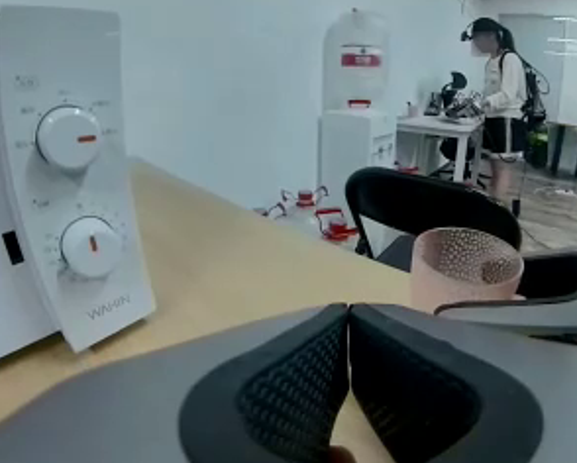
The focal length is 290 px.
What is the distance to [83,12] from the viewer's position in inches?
5.41

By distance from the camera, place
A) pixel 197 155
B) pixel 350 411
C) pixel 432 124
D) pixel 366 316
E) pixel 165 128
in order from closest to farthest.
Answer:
pixel 366 316
pixel 350 411
pixel 165 128
pixel 197 155
pixel 432 124

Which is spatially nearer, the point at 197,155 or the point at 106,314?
the point at 106,314

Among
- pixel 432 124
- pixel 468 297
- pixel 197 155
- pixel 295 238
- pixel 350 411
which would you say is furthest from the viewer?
pixel 432 124

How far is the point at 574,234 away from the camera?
1.908 m

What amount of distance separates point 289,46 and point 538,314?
1.262 m

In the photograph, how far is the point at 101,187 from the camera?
193 millimetres

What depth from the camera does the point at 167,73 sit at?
31.66 inches

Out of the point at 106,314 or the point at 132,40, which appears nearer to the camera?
the point at 106,314

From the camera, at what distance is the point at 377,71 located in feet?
3.842

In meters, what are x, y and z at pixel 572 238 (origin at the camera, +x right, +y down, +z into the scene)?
(2.362, 0.194, 1.867)

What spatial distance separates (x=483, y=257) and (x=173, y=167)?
936 millimetres

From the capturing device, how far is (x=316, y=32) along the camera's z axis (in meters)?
1.149

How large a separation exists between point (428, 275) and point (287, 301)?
15.1 centimetres

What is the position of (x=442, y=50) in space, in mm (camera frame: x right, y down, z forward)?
(1509, -1772, 2301)

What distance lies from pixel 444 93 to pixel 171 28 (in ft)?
8.298

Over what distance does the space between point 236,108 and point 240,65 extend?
0.523ft

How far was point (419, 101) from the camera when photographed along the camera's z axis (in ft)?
7.106

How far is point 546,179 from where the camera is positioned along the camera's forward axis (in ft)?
9.376

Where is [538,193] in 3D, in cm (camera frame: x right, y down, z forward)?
(276.1, -29.9, 258.4)

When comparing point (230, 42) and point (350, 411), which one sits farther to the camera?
point (230, 42)

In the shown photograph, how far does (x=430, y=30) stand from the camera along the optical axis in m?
2.002

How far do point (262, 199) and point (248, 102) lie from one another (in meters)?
0.409
